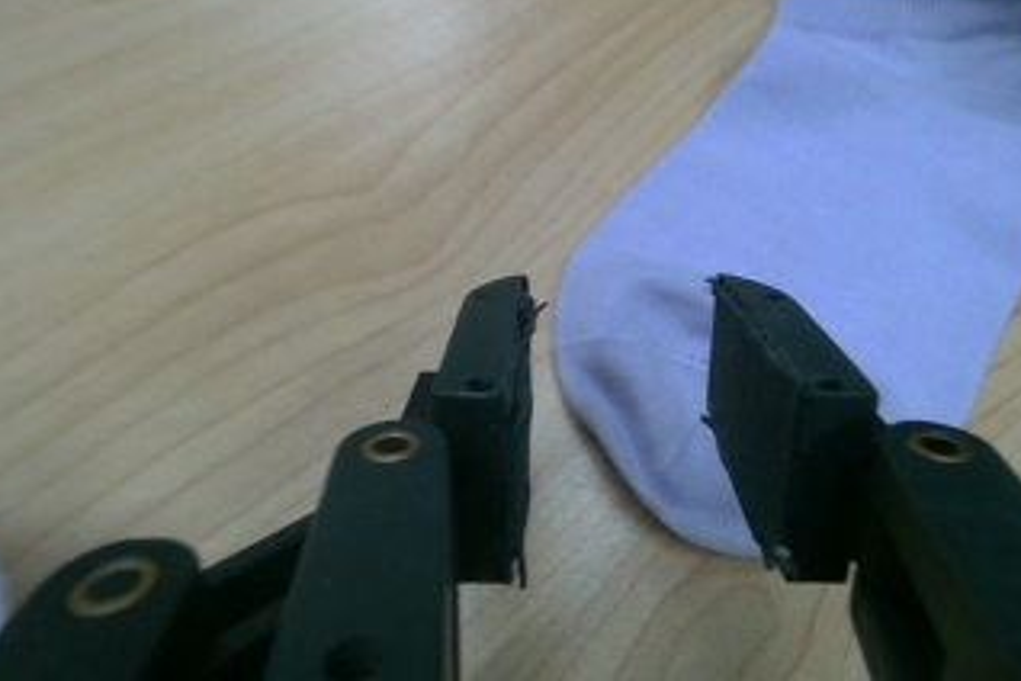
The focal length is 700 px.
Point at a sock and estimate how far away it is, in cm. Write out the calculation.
Position in the image: (878, 171)
Edges: (705, 118), (991, 351)
Size in pixels = sqrt((991 - 705)**2 + (351 - 118)**2) = 369 px
Physical size ~ 8.2 cm
Depth = focal length * physical size / size in pixels = 700 * 8.2 / 369 = 15.6 cm
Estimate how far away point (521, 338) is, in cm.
9.1
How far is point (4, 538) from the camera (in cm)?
12.0
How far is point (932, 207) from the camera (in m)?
0.161
